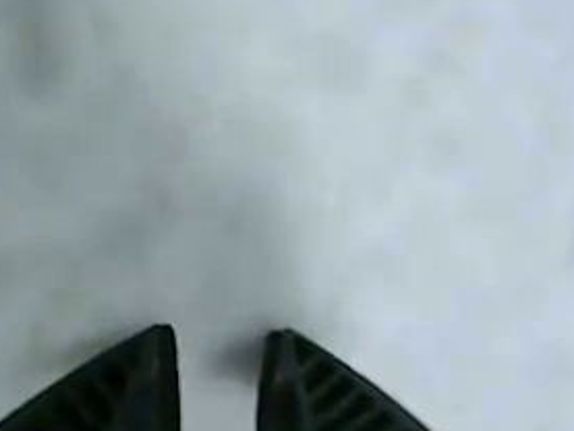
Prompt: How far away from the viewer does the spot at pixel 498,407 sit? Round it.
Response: 13 cm

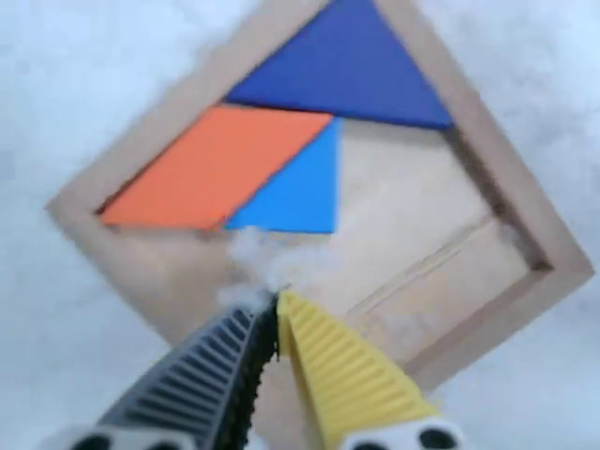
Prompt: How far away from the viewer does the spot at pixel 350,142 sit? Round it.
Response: 14 cm

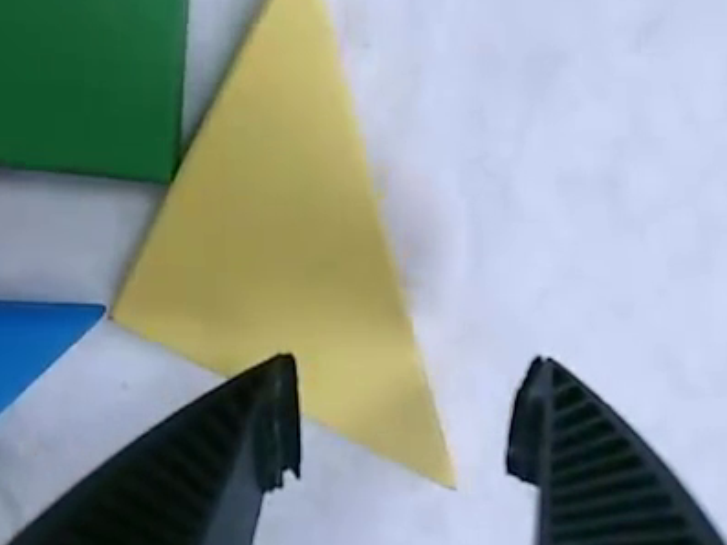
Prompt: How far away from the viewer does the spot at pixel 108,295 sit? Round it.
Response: 15 cm

